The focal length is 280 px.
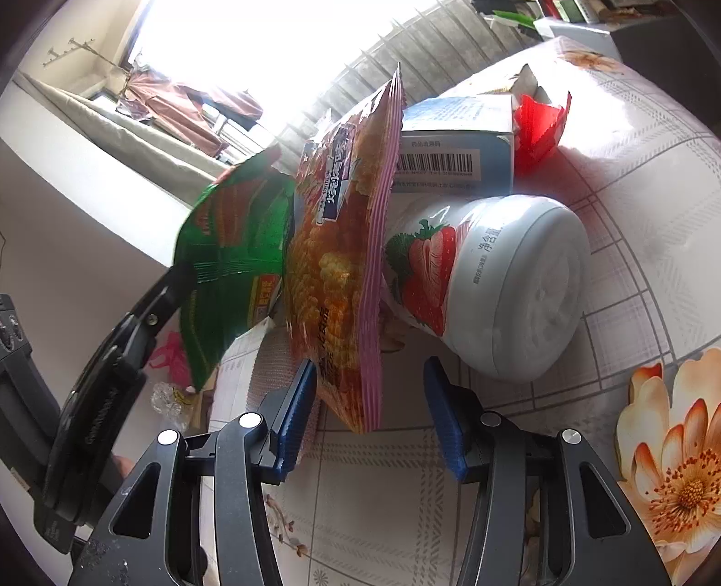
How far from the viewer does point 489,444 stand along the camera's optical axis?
0.219ft

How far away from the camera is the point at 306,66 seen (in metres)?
1.454

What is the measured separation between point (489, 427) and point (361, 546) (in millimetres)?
101

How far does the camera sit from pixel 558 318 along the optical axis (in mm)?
73

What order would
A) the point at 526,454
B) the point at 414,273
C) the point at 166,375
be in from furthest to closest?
the point at 166,375 → the point at 414,273 → the point at 526,454

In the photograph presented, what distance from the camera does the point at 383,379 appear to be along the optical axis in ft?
0.492

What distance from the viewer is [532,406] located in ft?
0.282

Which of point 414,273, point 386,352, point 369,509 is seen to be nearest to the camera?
point 414,273

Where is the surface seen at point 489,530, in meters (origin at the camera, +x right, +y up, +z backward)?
(0.026, -0.048, -0.038)

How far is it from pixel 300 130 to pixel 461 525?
2.295 meters

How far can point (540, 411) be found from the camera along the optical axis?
0.271 ft

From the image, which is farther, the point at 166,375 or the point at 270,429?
the point at 166,375

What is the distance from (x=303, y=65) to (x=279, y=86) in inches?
9.67

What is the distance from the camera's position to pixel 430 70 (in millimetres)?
1392

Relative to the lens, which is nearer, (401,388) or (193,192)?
(401,388)

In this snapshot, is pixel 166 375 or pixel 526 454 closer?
pixel 526 454

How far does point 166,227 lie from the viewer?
83.1 centimetres

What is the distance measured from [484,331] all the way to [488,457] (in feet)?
0.119

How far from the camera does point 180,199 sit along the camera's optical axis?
96.2cm

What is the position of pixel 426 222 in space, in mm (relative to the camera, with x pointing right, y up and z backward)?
(22, 23, -90)

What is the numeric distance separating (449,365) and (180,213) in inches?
44.55

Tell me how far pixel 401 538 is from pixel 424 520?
0.016 metres

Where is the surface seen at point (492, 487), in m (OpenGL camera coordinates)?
(0.031, -0.045, -0.049)
